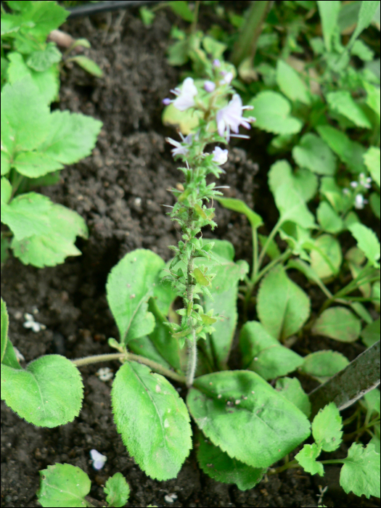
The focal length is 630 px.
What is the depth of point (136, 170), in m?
0.290
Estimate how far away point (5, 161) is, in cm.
24.7
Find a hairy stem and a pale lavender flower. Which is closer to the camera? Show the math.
Hairy stem: pixel (133, 358), depth: about 23.0 cm
Pale lavender flower: pixel (232, 117), depth: about 16.4 cm
Compare the depths: 16.4 < 23.0
Closer to the camera: pale lavender flower
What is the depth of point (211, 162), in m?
0.168
